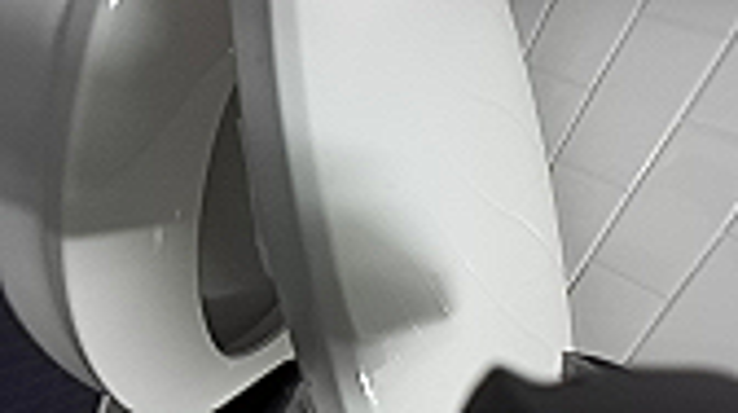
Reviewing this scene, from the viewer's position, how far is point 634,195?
0.424 metres

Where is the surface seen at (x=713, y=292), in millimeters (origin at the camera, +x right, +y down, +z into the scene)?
(350, 75, 392)

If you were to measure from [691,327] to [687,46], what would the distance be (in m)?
0.284

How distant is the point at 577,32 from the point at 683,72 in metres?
0.110

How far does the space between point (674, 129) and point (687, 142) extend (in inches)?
0.70

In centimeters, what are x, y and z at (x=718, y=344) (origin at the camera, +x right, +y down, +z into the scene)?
(35.5, 12.8, 39.2)

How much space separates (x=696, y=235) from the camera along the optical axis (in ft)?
1.303

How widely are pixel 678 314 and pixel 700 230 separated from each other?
90 millimetres

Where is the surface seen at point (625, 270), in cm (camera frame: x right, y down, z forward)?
(29.0, 5.8, 43.5)

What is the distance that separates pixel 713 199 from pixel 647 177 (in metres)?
0.058

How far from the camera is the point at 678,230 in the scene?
0.405 m

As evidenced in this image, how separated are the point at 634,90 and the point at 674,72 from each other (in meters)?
0.035

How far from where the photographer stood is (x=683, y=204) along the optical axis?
15.79 inches

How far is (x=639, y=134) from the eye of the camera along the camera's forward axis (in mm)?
415

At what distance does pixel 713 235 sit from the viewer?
1.276 feet

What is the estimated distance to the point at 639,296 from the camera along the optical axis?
0.430m

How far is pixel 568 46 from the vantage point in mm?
439

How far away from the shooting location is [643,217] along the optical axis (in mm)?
421
